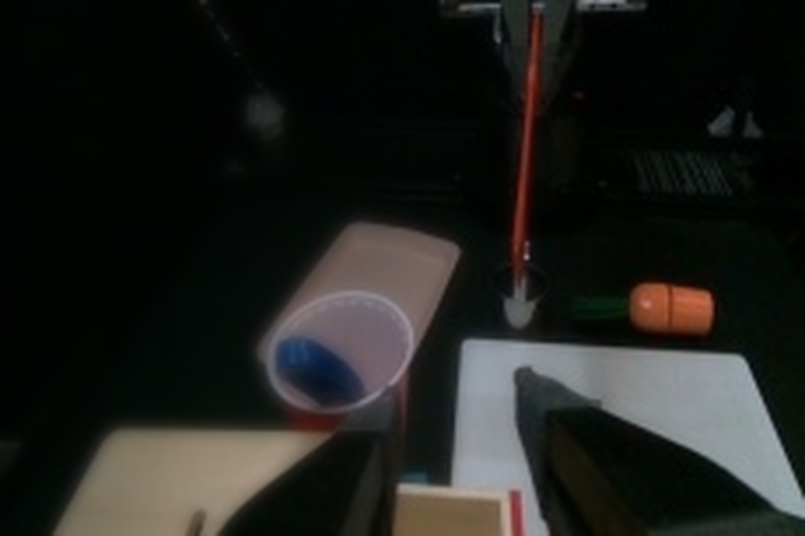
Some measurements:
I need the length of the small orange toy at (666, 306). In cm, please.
8.0 cm

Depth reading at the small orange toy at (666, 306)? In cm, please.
53.2 cm

